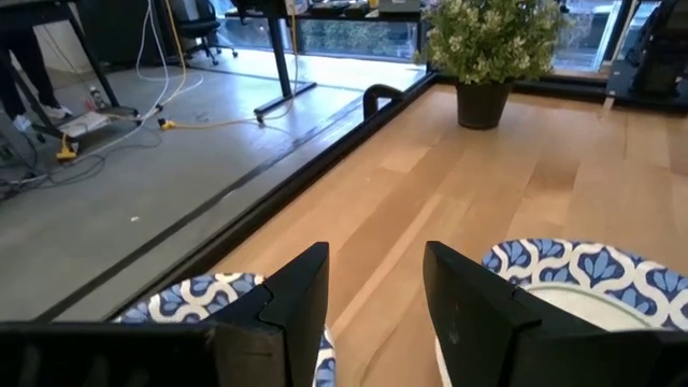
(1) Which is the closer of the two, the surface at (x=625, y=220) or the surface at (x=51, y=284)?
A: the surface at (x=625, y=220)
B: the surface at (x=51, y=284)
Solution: A
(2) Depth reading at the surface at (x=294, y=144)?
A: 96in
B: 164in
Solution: A
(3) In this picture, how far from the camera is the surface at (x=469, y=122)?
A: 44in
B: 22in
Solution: B
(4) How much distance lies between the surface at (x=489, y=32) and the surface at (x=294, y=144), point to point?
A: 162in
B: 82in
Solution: B
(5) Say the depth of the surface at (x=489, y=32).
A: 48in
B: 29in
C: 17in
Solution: C
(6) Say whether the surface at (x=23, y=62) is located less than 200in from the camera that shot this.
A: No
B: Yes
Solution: B
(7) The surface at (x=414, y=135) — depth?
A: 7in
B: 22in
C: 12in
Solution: B
